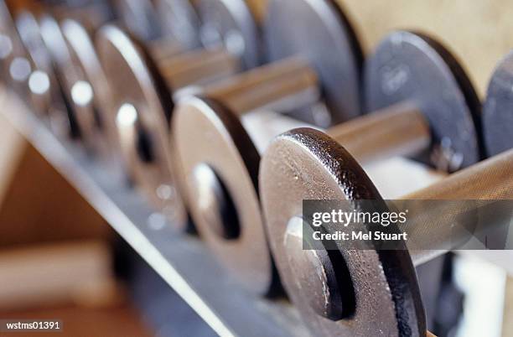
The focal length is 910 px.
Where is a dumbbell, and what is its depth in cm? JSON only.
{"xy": [89, 90], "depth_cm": 93.9}
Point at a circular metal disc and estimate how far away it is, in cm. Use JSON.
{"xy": [141, 119], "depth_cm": 80.0}
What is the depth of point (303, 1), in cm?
81.4
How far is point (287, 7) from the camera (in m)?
0.839
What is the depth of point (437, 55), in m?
0.700
